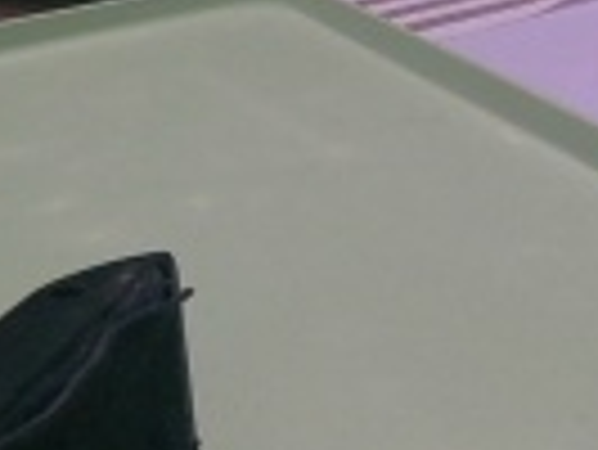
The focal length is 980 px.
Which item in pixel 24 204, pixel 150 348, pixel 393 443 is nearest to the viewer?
pixel 150 348

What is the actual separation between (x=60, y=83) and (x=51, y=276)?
0.140m

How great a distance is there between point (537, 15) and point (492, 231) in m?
0.198

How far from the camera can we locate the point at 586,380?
0.210m

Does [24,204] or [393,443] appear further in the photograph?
[24,204]

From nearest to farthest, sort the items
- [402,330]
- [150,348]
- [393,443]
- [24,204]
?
[150,348]
[393,443]
[402,330]
[24,204]

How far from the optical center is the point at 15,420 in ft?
0.228

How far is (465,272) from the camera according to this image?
0.254 m

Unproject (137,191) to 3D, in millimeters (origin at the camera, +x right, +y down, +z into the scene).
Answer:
(-46, -10, 314)

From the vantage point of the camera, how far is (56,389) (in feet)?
0.241

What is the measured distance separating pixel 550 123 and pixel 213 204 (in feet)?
0.354

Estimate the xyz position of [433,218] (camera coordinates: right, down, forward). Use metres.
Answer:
(0.039, -0.002, 0.280)

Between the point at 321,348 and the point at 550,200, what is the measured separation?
9.0 cm

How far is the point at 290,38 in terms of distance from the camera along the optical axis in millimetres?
420

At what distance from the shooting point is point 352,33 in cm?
41.0

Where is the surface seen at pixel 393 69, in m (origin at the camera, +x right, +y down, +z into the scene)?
(0.037, -0.060, 0.379)

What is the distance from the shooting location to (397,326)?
23.7cm

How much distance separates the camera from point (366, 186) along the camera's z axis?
30.1 centimetres

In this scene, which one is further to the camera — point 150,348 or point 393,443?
point 393,443

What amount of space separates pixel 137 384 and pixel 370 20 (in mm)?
334

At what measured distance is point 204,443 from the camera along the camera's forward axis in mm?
212
